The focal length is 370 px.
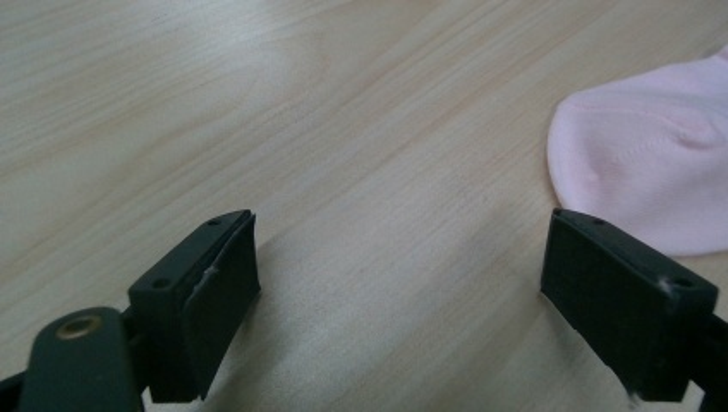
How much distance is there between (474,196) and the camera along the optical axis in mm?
119

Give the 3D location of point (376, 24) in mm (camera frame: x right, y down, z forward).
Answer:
(5, -75, 154)

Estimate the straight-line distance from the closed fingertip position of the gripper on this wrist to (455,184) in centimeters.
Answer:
2.6

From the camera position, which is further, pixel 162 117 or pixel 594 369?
pixel 162 117

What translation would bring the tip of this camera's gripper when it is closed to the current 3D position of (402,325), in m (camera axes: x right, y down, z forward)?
(0.001, 0.025, -0.013)

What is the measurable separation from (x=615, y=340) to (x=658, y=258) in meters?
0.018

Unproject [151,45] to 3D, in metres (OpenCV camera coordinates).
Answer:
(-0.082, -0.062, 0.144)

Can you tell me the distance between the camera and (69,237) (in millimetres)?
108

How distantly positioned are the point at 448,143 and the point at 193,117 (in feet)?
0.292

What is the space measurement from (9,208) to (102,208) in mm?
27

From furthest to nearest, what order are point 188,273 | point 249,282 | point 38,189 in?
1. point 38,189
2. point 249,282
3. point 188,273

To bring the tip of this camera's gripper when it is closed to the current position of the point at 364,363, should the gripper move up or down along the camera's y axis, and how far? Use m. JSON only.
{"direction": "down", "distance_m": 0.033}

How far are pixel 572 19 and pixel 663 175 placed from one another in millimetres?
81

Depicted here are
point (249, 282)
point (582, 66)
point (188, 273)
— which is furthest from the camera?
point (582, 66)

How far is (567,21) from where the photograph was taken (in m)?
0.159

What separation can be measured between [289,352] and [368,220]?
43 mm

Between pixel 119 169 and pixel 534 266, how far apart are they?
0.132m

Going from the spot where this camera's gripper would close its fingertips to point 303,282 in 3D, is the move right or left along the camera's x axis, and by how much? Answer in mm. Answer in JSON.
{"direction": "left", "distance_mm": 27}

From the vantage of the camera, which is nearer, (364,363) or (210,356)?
(210,356)

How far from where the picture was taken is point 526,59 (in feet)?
0.486

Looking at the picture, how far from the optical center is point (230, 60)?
141mm

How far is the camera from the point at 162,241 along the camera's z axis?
4.28 inches

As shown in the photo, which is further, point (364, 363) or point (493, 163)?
point (493, 163)

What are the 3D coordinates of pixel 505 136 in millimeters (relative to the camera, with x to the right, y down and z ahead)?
(50, -25, 130)

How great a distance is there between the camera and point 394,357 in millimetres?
97

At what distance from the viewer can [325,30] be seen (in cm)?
15.1

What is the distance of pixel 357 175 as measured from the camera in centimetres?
12.1
